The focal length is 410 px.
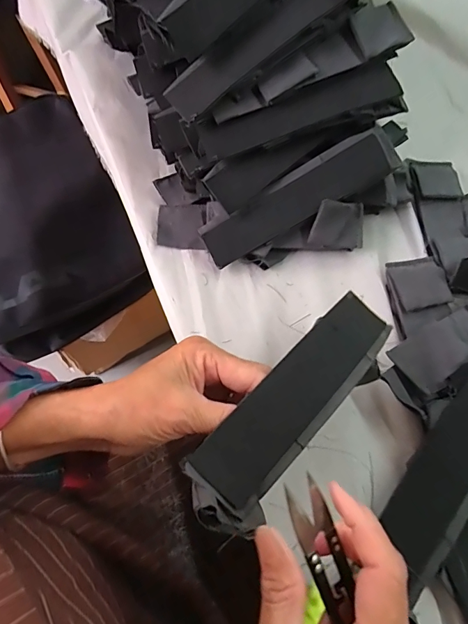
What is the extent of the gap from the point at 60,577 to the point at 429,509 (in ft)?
0.88

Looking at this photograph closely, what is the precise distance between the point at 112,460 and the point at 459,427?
0.986 feet

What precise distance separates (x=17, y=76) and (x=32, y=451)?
1.49 meters

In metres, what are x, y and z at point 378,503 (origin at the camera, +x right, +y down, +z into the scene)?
(0.110, 0.146, 0.312)

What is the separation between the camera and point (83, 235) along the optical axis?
0.81m

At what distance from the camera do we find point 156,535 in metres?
0.38

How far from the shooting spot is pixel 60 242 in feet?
2.61

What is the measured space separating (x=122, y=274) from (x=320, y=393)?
65.6 centimetres

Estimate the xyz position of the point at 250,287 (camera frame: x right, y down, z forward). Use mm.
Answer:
(16, -24, 392)

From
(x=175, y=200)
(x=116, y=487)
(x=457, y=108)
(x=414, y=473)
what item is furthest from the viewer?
(x=457, y=108)

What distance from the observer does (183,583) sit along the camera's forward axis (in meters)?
0.33

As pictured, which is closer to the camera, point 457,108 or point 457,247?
point 457,247

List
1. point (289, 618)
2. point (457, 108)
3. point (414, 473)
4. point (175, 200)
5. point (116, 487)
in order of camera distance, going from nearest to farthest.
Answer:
point (289, 618) < point (414, 473) < point (116, 487) < point (175, 200) < point (457, 108)

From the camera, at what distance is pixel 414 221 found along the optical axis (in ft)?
1.38

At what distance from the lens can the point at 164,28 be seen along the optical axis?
0.34 meters

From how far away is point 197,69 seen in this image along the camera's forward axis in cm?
36.9

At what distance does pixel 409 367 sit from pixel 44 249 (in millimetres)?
696

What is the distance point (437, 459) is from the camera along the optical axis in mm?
309

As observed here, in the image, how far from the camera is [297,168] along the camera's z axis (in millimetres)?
385

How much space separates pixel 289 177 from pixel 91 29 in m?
0.39

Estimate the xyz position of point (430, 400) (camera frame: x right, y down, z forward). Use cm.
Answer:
(15.2, 6.9, 31.8)

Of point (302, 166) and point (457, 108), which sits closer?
point (302, 166)
